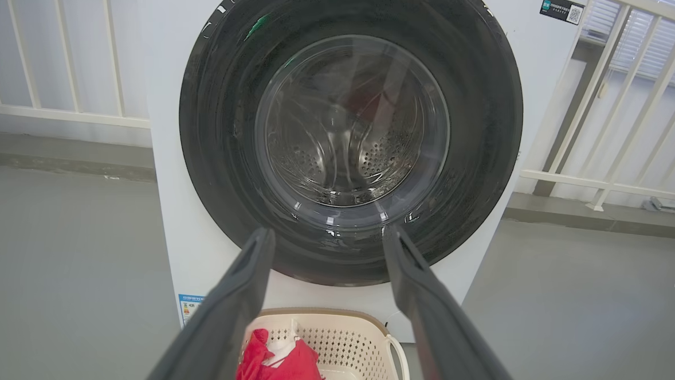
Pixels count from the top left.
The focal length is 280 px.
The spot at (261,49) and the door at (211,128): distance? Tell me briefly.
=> The distance is about 12.1 cm.
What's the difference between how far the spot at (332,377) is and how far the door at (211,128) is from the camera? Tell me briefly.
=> I'd say 17.1 cm.
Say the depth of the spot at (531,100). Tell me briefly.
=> About 40.3 cm.
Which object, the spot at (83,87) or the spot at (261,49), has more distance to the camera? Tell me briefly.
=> Looks like the spot at (83,87).
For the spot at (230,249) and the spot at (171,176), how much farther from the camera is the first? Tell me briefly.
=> by 6.4 cm
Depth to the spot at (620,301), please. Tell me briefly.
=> 85.2 cm or so.
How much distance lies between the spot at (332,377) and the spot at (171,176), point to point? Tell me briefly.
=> They're about 46.1 cm apart.
